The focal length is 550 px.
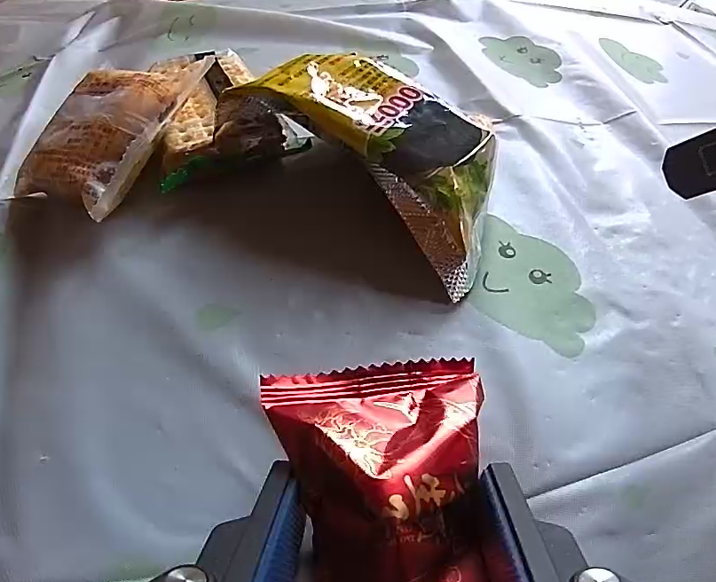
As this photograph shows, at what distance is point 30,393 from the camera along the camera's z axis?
14.0 cm

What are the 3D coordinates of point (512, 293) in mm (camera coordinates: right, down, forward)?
(49, 0, 168)

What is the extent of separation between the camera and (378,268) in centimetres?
17.3

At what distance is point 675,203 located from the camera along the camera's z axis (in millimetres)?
206

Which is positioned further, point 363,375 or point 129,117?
point 129,117

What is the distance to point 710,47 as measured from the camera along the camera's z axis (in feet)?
1.196

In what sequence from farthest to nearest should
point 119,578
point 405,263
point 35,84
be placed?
point 35,84, point 405,263, point 119,578

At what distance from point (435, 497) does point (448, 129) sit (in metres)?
0.115

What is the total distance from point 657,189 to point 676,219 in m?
0.021

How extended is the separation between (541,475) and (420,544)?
4.5cm

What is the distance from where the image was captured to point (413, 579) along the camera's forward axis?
9.1 cm

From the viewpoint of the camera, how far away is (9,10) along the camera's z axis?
408 millimetres

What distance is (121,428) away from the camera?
0.133 metres

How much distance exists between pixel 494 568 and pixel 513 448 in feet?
0.157

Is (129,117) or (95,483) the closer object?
(95,483)

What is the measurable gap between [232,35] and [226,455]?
0.274 metres

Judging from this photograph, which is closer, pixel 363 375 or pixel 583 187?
pixel 363 375

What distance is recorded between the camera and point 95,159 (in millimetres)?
178

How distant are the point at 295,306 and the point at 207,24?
249mm

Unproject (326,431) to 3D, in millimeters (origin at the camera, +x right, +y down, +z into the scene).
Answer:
(-7, 28, 107)

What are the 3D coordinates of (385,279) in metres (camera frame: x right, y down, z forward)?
(0.009, -0.003, 0.170)

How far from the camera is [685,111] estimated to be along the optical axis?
274mm

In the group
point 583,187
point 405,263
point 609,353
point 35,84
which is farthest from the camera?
point 35,84
